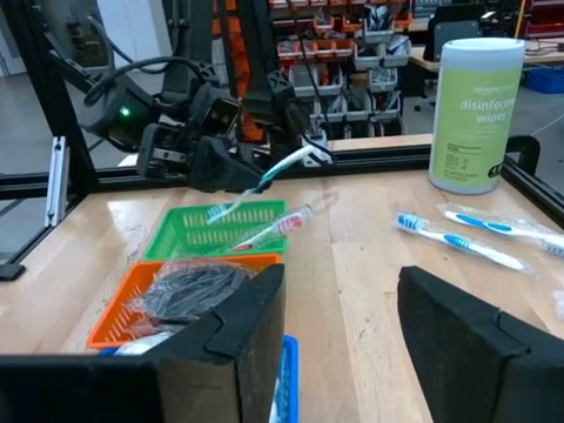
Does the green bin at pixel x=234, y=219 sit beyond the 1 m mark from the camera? No.
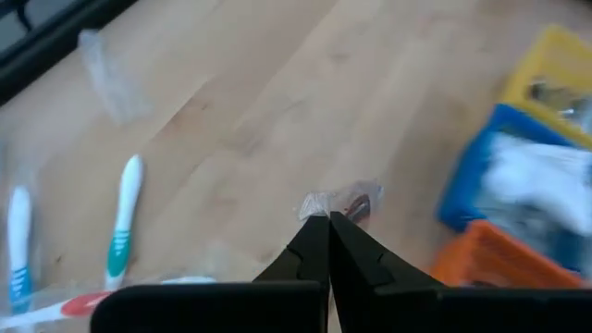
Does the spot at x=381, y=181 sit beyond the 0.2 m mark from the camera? Yes.
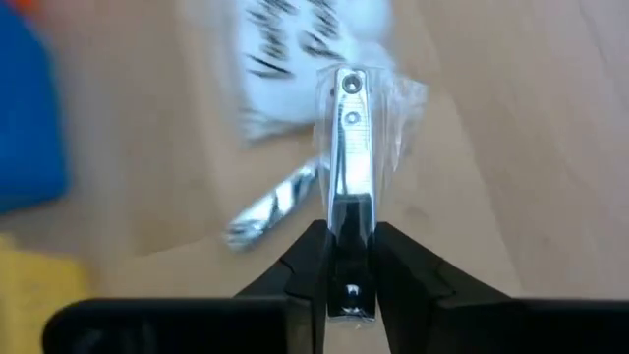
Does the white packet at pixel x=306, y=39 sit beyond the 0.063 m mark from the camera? Yes.
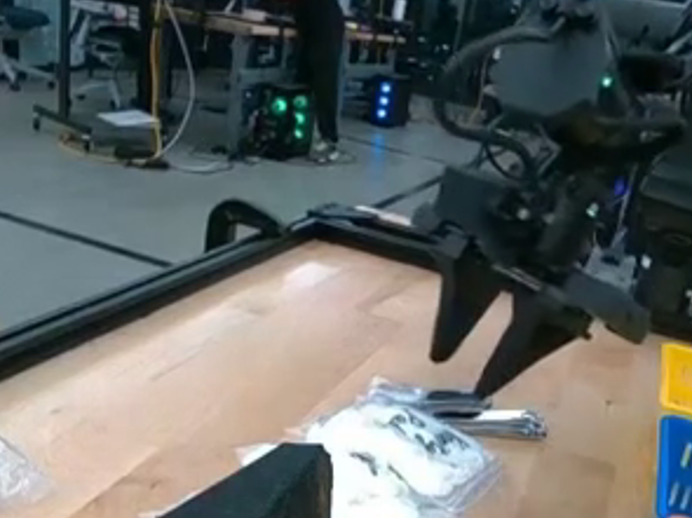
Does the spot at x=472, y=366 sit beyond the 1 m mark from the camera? No.
